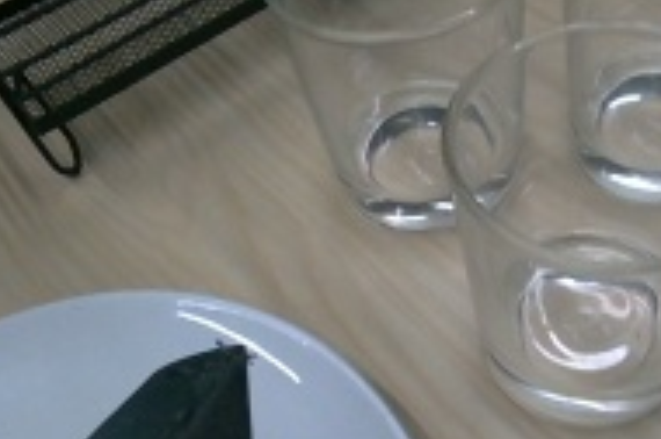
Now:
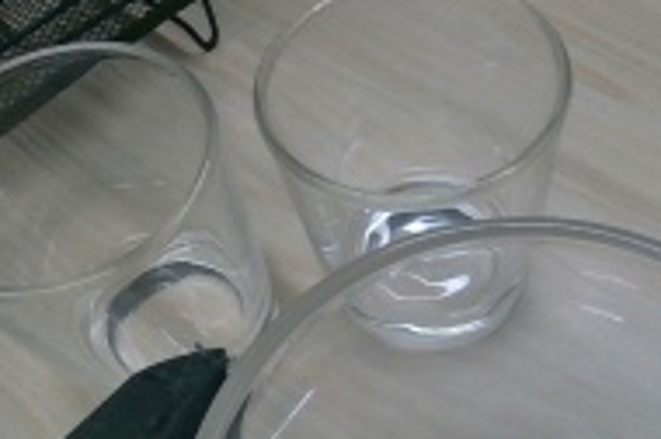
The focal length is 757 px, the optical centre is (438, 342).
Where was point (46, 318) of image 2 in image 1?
[374, 71]
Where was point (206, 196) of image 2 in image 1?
out of view
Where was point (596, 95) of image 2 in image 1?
out of view
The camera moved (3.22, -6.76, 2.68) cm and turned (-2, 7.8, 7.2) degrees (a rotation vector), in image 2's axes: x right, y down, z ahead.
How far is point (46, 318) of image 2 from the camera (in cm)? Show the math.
In image 1: (374, 71)
Lens distortion: small
Corrected for the turn = (374, 71) rotated by (2, -7.8, -7.2) degrees = (230, 51)
Shift in y = 51 − 318 = -267 px
Pixels from centre = 51 − 342 = -291 px
Depth = (focal length × move down − pixels from centre × move ahead) / shift = (757 × (-6.76) − (-291) × 2.68) / (-267) = (-5117.32 − (-779.88)) / (-267) = -4337.44 / (-267) = 16.2 cm
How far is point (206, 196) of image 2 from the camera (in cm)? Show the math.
In image 1: out of view, so can't triangulate
Estimated depth ≈ 16.6 cm
